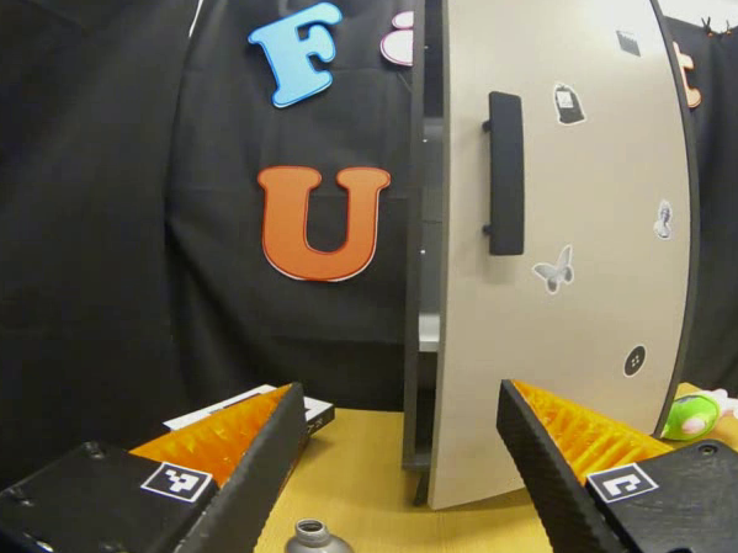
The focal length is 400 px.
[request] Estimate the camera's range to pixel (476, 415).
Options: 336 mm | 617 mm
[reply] 336 mm
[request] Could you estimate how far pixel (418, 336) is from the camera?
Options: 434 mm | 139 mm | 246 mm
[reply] 434 mm
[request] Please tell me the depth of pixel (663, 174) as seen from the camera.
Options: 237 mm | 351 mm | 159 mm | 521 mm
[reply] 351 mm
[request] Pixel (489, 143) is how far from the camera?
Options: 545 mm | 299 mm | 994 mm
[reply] 299 mm
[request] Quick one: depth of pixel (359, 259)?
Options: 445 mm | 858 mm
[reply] 858 mm
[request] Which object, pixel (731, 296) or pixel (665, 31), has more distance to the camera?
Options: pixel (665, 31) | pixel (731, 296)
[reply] pixel (731, 296)
